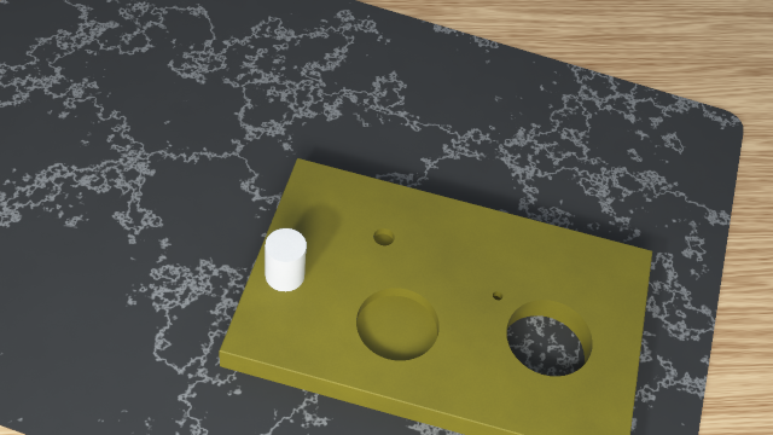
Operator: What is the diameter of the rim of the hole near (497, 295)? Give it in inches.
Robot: Approximately 0.2 inches.
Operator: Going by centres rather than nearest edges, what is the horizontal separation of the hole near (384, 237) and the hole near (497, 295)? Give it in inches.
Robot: Approximately 2.7 inches.
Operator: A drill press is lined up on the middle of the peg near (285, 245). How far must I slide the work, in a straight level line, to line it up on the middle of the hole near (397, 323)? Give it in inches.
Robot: Approximately 2.5 inches.
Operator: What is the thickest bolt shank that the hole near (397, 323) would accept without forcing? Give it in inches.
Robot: Approximately 1.7 inches.
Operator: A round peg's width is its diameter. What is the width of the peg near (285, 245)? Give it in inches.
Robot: Approximately 0.8 inches.
